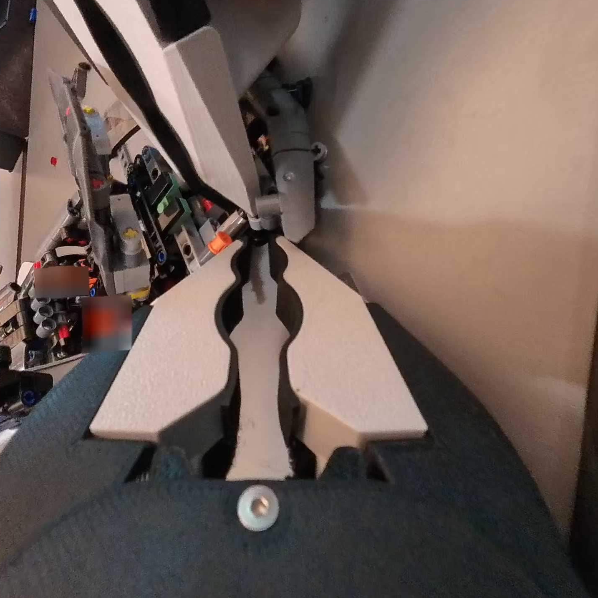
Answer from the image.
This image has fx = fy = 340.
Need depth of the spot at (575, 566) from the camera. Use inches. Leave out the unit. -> 3.8
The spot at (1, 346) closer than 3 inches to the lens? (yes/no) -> No
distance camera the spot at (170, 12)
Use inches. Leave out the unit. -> 2.7
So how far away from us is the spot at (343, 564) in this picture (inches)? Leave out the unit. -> 1.9
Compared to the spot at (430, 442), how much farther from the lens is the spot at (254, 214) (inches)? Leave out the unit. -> 2.4
